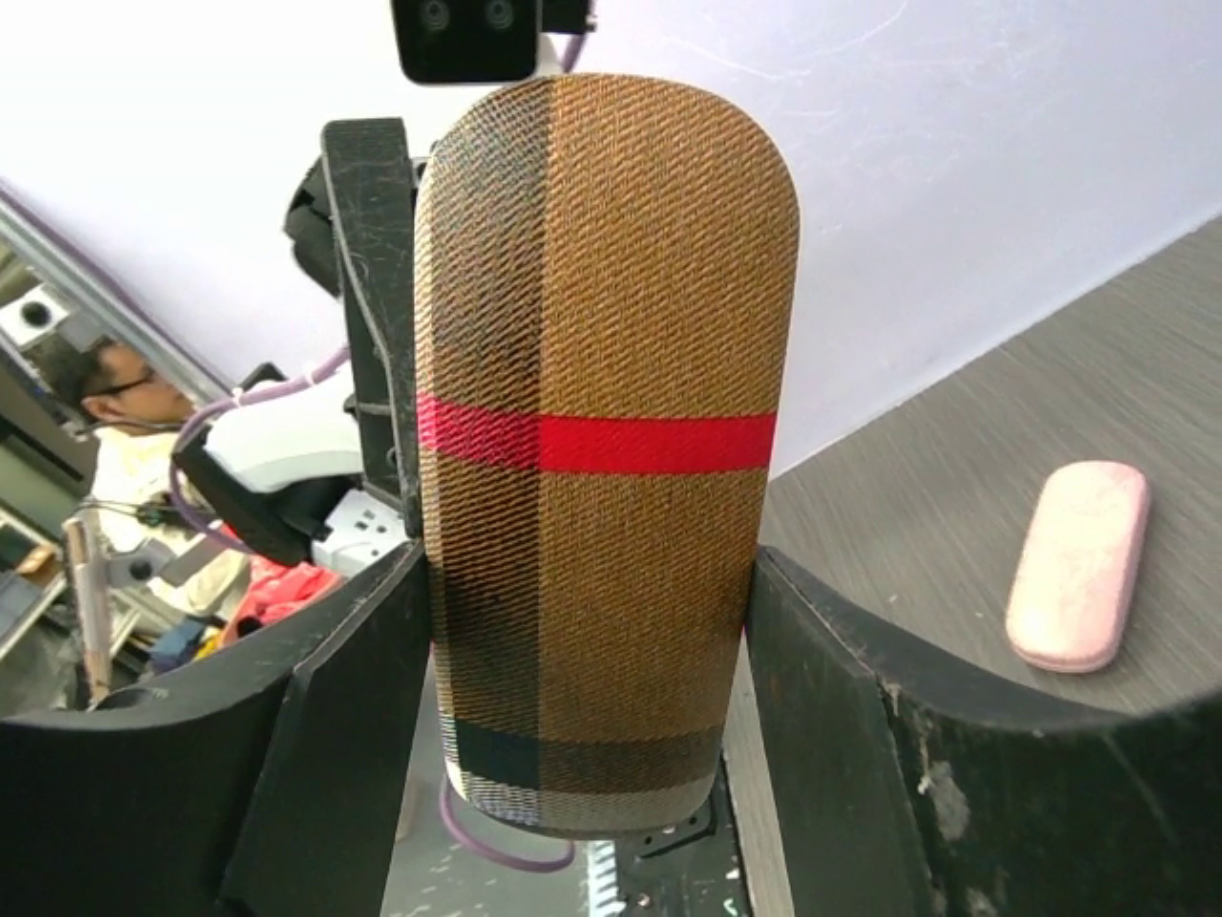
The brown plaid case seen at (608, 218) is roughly 2 in across.
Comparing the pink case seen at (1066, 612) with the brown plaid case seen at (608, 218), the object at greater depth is the pink case.
